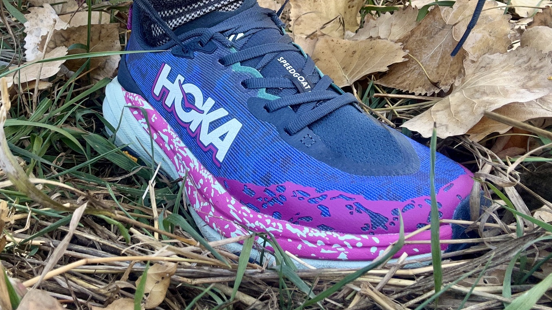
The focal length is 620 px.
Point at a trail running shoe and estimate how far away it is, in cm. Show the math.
Position in the image: (274, 141)
Endpoints: (122, 57), (448, 239)
Span in pixels = sqrt((448 - 122)^2 + (239 - 57)^2) = 373 px
Physical span: about 22.7 cm
Distance from the camera = focal length * physical span / span in pixels = 620 * 22.7 / 373 = 37.7 cm
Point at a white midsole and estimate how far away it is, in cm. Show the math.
Position in the image: (156, 156)
Endpoints: (103, 114), (414, 267)
Span in pixels = sqrt((414 - 103)^2 + (267 - 114)^2) = 347 px
Physical span: about 23.2 cm
Distance from the camera = focal length * physical span / span in pixels = 620 * 23.2 / 347 = 41.5 cm
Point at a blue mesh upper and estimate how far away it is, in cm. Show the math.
Position in the image: (266, 141)
Endpoints: (122, 64), (440, 185)
Span in pixels = sqrt((440 - 122)^2 + (185 - 64)^2) = 340 px
Physical span: about 20.2 cm
Distance from the camera = focal length * physical span / span in pixels = 620 * 20.2 / 340 = 36.8 cm
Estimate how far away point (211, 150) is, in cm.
38.4
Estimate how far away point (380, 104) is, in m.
0.45
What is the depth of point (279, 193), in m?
0.36
